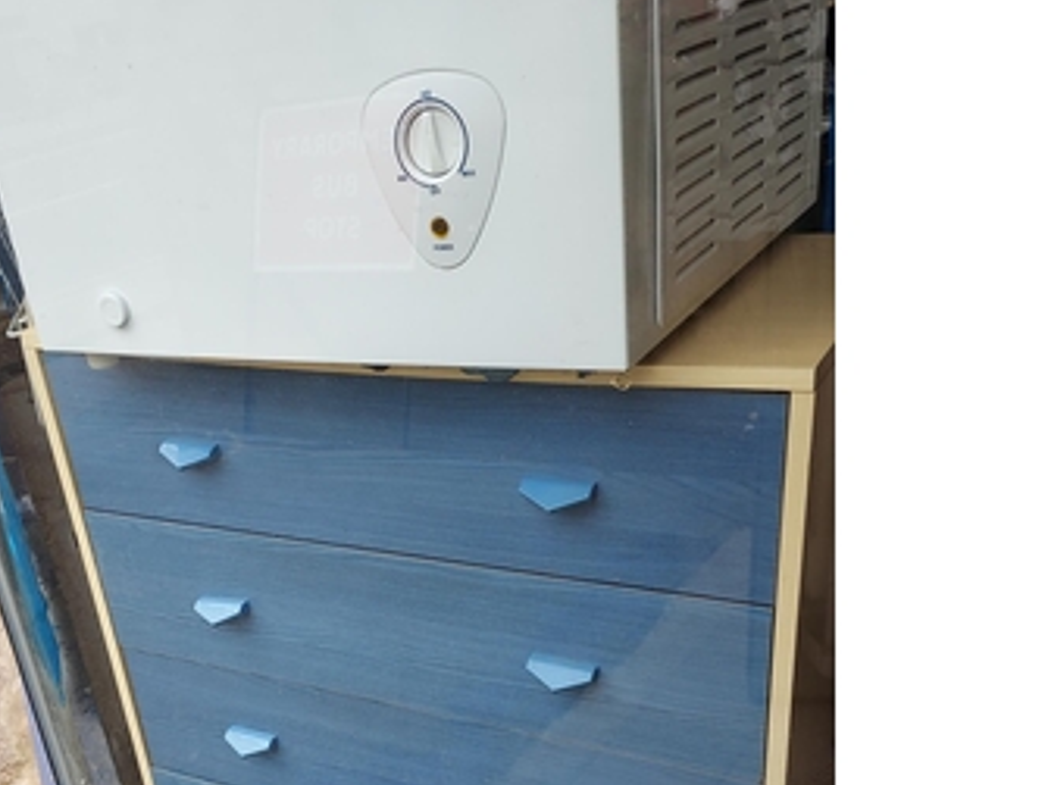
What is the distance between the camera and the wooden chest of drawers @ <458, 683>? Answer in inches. 79.3
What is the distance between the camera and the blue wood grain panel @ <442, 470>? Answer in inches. 73.9
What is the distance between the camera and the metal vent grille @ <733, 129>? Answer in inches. 67.7
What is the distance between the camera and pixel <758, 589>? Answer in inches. 70.5
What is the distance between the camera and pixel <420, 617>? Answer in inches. 78.2
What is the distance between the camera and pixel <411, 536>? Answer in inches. 76.2
